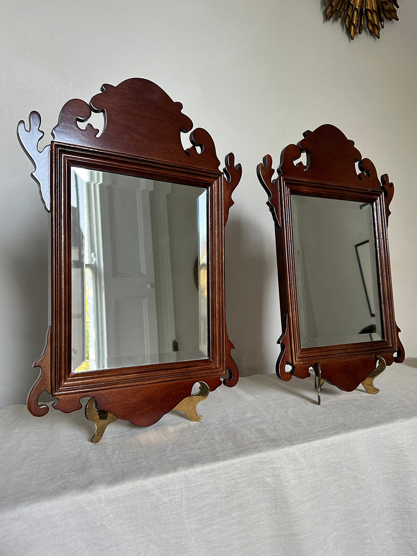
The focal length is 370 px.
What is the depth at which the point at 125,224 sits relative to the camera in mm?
775

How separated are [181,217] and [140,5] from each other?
792mm

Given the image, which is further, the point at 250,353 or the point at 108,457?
the point at 250,353

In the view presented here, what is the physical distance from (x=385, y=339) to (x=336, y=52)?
1147mm

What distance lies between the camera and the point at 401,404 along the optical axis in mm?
886

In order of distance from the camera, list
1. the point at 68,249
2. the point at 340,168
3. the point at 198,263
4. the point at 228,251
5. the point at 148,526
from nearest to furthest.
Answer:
the point at 148,526
the point at 68,249
the point at 198,263
the point at 340,168
the point at 228,251

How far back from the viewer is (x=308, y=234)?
95 centimetres

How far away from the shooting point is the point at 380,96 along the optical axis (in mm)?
1535

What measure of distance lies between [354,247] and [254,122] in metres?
0.60

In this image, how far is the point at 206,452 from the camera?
2.14 ft

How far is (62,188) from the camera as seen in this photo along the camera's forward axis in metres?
0.70

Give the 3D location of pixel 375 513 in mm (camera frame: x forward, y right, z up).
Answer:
(719, 324, -457)

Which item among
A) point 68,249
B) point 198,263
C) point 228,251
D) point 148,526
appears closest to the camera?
point 148,526

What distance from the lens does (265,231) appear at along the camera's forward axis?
1.30 m

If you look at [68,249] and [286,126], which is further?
[286,126]

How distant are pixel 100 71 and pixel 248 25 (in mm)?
579

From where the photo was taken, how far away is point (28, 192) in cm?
101

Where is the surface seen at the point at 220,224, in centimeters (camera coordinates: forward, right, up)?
(86, 3, 13)

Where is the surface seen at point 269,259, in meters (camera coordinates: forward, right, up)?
(1.30, 0.22, 0.07)

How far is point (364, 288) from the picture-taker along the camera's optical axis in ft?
3.31

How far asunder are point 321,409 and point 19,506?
631 millimetres

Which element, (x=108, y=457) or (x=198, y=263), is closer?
(x=108, y=457)

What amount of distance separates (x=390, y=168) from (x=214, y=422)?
130 centimetres
